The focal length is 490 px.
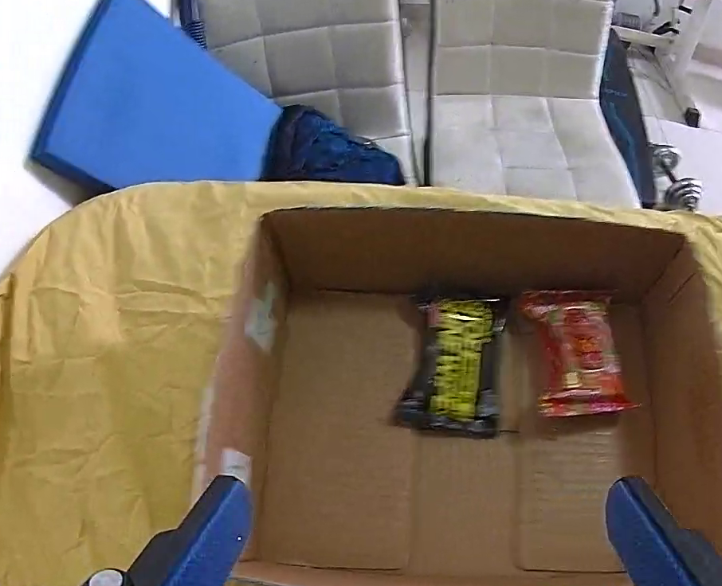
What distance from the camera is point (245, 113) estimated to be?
0.805 metres

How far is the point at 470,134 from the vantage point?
38.18 inches

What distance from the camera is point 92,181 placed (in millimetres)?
558

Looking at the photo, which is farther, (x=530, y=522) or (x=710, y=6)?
(x=710, y=6)

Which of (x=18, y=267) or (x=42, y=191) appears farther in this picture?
(x=42, y=191)

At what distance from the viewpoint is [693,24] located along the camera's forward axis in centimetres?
144.1

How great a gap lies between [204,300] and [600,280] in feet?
1.173

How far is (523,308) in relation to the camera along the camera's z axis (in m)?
0.387

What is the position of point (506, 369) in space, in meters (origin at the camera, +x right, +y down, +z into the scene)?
(0.118, 0.062, 0.382)

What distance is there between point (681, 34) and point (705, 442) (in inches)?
82.14

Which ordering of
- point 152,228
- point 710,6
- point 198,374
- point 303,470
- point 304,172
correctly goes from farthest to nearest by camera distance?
point 710,6
point 304,172
point 152,228
point 198,374
point 303,470

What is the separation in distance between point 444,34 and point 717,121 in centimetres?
144.3

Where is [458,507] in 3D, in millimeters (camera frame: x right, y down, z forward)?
(71, 160, 335)

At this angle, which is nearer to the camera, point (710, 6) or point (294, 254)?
point (294, 254)

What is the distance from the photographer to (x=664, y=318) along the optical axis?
13.55 inches

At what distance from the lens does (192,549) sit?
0.083 m

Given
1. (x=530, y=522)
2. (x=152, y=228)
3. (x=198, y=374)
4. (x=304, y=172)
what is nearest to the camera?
(x=530, y=522)

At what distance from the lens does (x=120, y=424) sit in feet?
1.286

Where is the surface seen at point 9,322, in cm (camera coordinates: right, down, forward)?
(-38.1, 1.9, 42.5)

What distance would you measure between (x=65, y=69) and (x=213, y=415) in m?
0.529

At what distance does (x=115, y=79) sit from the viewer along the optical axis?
557 millimetres

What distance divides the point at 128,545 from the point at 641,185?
1.481m

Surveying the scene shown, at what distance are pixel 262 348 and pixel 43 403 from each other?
25.3cm
